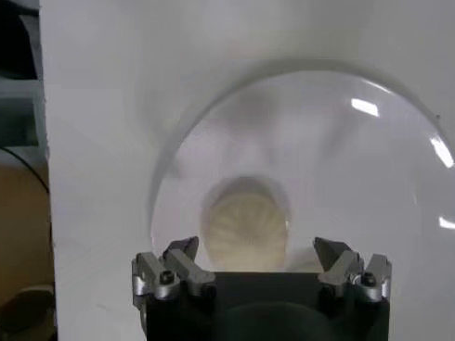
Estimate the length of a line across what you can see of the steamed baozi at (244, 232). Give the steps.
True size: about 8.1 cm
Edge pixels: (203, 232), (287, 232)
Apparent size = 287 - 203 = 84 px
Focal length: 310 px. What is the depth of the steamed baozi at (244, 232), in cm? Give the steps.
Distance = focal length * true size / apparent size = 310 * 8.1 / 84 = 29.9 cm
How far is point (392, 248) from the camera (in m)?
0.320
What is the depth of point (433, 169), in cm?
30.1
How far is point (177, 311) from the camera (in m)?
0.134
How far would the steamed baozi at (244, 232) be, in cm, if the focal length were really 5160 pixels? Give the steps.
Distance = focal length * true size / apparent size = 5160 * 8.1 / 84 = 497.6 cm
